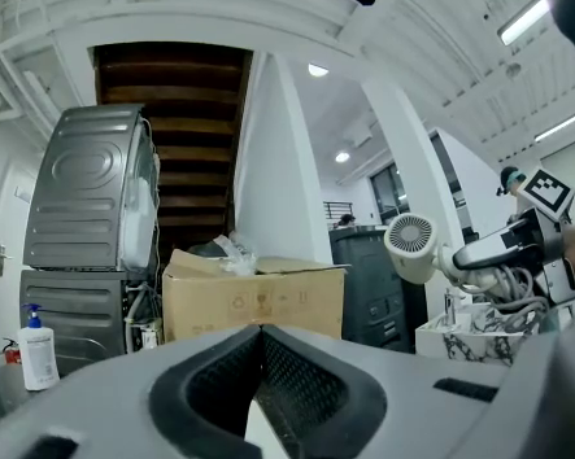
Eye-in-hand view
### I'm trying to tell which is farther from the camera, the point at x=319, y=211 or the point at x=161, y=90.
The farther one is the point at x=161, y=90.

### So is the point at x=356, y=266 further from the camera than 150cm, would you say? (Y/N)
N.

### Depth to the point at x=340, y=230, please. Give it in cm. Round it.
113cm from the camera.

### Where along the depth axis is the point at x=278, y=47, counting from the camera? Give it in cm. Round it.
Its depth is about 116cm.

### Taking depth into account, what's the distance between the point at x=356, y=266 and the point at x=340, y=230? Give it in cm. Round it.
Best guess: 22cm.

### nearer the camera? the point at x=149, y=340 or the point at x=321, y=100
That's the point at x=149, y=340.

